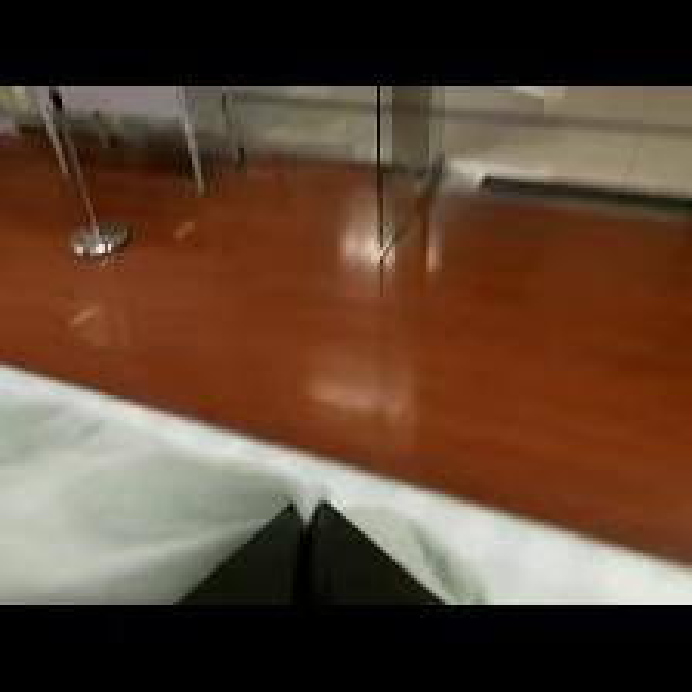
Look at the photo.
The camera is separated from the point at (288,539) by 168 millimeters.
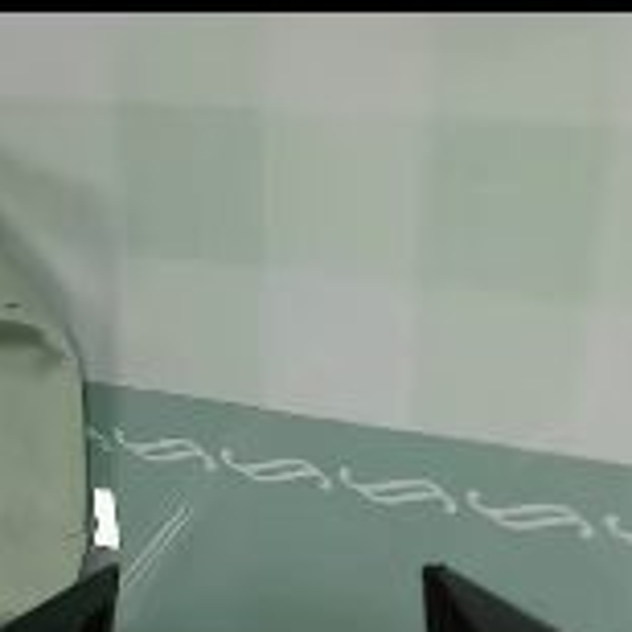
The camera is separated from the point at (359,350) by 252 millimeters.
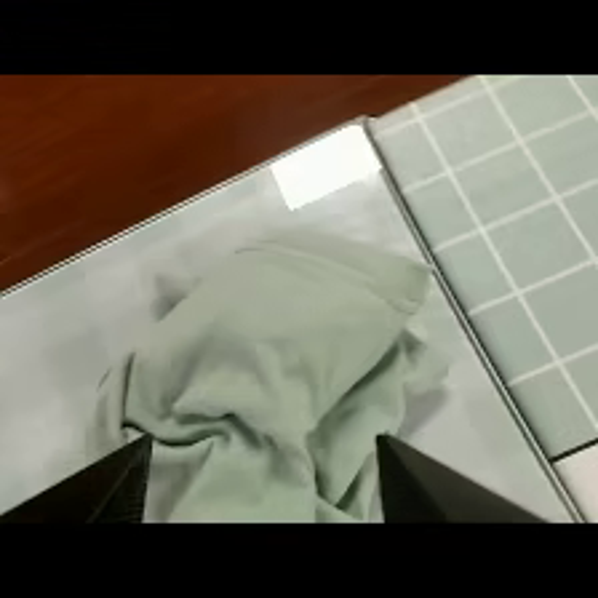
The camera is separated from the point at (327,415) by 401 millimeters.
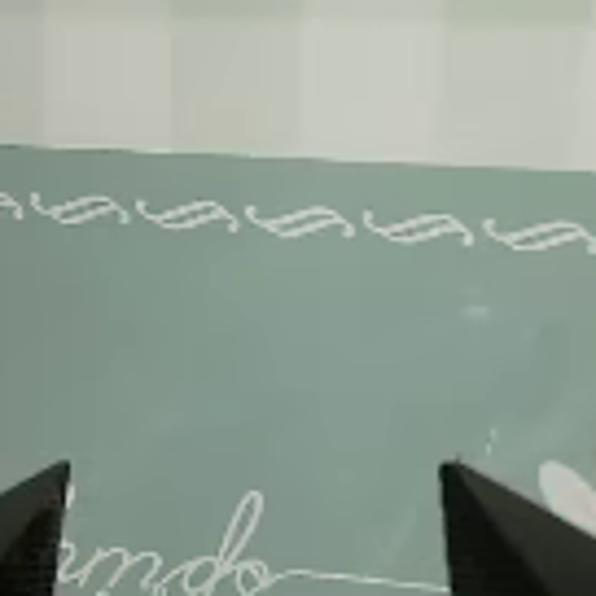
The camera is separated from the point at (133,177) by 317 millimeters.
